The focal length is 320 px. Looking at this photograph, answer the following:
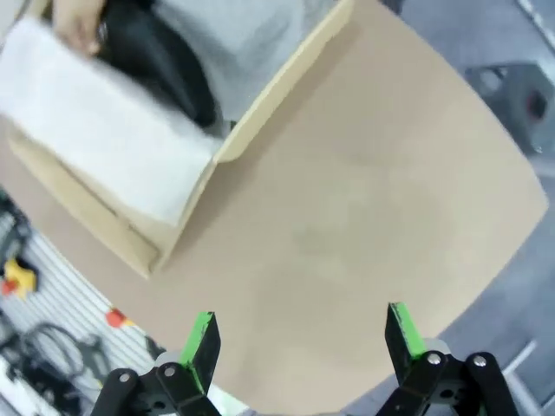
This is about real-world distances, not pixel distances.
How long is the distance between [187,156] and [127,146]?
0.08m

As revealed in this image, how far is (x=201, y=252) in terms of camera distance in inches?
16.27

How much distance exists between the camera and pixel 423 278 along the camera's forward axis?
0.37 metres

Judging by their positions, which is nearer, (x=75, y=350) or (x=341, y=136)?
(x=341, y=136)

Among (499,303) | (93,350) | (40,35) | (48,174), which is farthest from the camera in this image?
(499,303)

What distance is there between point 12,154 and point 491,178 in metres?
0.77

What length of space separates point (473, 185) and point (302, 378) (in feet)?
1.19

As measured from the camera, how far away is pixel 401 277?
0.38 m

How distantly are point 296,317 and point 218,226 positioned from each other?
161 millimetres

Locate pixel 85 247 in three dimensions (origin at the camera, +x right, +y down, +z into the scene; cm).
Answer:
(-29.6, 4.8, 45.2)

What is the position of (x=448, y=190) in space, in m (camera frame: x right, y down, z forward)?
(0.218, -0.033, 0.341)

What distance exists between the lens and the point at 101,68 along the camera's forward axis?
0.27m

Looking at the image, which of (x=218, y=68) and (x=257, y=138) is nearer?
(x=218, y=68)

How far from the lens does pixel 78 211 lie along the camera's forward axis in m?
0.40

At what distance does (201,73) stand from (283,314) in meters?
0.31

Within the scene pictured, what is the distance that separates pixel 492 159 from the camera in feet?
1.06

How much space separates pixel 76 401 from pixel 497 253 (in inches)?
41.49

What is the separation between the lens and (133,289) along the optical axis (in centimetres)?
45.0

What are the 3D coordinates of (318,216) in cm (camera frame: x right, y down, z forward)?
(6.0, -0.2, 37.6)

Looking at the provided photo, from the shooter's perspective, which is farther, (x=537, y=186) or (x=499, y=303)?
(x=499, y=303)

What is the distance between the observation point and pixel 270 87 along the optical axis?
0.23 metres

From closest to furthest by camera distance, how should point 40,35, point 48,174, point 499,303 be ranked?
point 40,35, point 48,174, point 499,303

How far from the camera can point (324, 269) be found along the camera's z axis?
390 mm
